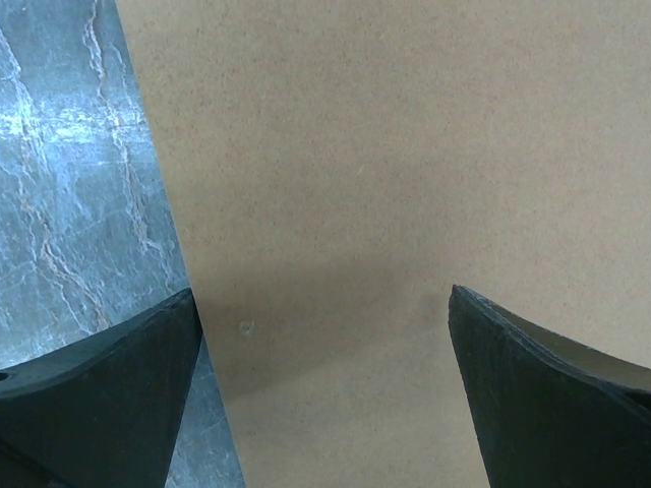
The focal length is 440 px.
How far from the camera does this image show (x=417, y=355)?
0.175 metres

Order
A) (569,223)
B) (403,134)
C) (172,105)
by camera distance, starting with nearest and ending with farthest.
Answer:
(172,105) → (403,134) → (569,223)

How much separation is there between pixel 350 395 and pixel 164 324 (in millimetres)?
83

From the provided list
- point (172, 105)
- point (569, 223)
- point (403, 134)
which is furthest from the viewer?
point (569, 223)

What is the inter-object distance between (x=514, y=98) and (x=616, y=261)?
0.095 m

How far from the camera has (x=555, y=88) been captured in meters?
0.179

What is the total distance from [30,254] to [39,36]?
0.069 meters

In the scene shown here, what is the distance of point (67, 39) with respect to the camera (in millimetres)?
140

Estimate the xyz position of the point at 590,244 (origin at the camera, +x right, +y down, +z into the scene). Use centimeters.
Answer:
(12.0, 0.0, 19.6)

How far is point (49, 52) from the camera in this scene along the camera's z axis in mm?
139

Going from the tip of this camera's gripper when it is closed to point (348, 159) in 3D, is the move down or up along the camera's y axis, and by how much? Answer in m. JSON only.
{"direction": "up", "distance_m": 0.048}

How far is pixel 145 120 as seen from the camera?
0.485 feet

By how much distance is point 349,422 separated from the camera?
0.555ft

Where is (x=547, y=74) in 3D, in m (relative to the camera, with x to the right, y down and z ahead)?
(0.091, -0.069, 0.178)

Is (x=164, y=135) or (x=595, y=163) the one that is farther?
(x=595, y=163)

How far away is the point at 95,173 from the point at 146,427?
85 millimetres

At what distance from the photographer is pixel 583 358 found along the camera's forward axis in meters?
0.085

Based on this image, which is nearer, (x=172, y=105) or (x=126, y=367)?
(x=126, y=367)

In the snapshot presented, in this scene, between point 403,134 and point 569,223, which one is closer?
point 403,134

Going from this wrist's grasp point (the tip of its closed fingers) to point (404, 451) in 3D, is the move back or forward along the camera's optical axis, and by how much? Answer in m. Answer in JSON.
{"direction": "forward", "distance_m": 0.029}

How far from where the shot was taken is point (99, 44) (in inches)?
5.62

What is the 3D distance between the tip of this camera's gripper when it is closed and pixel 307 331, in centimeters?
1.9

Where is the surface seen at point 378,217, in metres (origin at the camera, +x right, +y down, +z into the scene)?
(0.020, -0.010, 0.163)

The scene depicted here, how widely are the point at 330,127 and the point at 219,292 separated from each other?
6.8 cm

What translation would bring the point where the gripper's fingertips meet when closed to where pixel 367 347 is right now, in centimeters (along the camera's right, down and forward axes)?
(1.6, 2.2, 1.8)

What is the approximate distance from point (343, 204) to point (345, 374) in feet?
0.210

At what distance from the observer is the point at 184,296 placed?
5.30 inches
